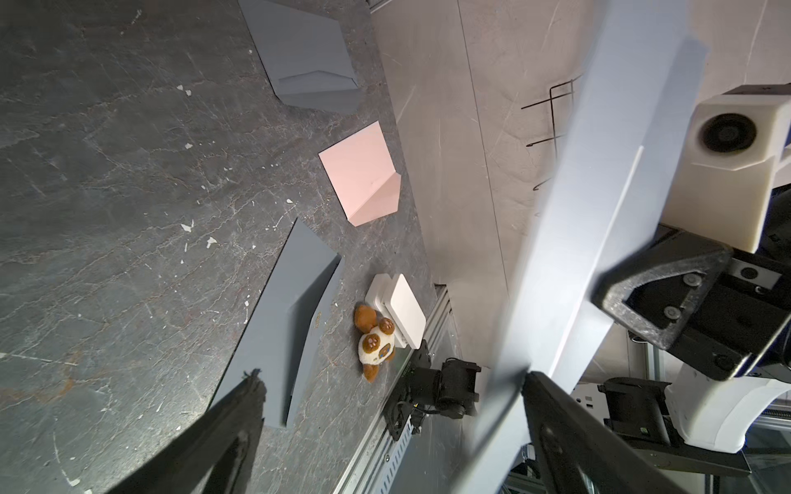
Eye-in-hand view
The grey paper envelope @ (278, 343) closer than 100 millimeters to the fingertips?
nope
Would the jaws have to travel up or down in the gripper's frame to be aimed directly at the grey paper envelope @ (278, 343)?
down
